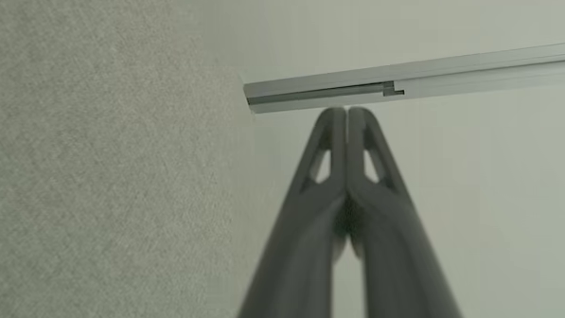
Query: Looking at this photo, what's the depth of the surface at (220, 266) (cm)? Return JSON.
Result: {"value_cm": 34.9}
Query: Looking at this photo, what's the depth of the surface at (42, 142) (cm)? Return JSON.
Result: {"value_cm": 21.2}
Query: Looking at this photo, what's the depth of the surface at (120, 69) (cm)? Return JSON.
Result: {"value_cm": 26.2}
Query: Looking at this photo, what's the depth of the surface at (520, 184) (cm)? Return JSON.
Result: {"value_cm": 77.5}
